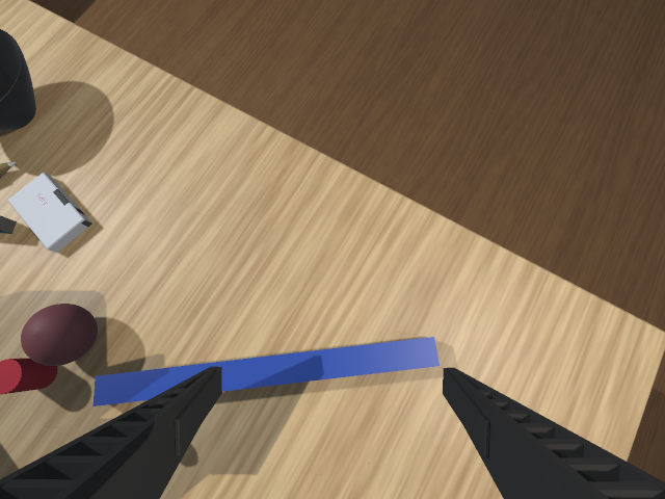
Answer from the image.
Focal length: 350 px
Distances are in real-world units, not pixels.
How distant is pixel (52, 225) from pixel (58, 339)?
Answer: 4.1 in
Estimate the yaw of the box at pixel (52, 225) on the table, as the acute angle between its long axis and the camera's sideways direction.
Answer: 44°
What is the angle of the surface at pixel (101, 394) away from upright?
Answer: 90°
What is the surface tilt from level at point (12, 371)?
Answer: 0°
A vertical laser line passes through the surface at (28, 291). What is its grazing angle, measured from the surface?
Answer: 90°
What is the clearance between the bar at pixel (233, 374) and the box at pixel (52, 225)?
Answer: 4.4 in
